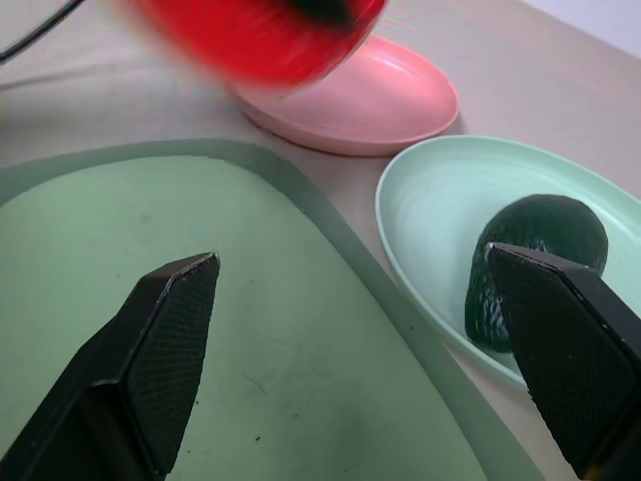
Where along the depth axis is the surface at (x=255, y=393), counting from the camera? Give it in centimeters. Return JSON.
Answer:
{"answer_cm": 15.0}
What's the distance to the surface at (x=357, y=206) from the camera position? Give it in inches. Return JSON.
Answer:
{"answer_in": 9.0}
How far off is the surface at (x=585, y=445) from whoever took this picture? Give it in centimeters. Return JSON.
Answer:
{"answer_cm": 6.6}
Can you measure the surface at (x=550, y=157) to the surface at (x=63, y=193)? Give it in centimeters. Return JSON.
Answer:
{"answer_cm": 30.0}
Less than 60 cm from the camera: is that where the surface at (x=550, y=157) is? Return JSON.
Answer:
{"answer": true}
